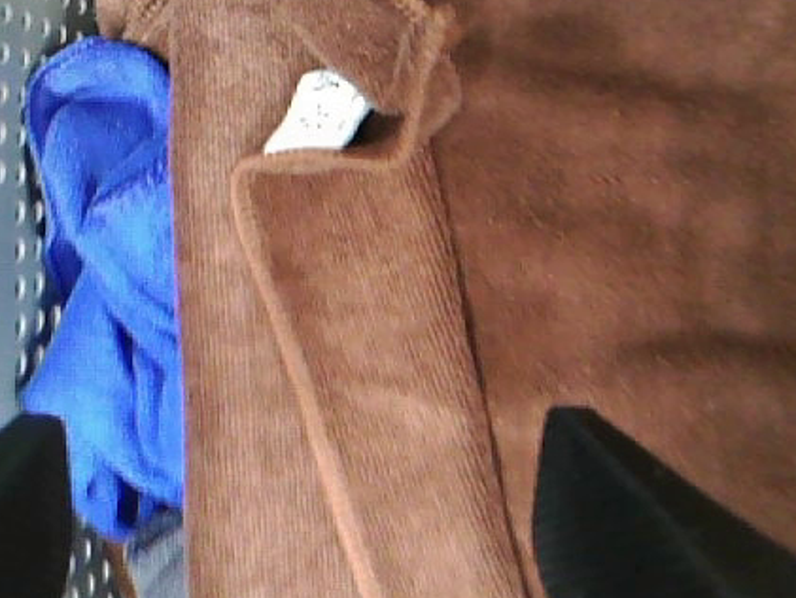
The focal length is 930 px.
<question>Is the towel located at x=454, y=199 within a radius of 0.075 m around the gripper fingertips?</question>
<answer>No.</answer>
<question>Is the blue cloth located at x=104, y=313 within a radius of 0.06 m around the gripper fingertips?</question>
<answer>No.</answer>
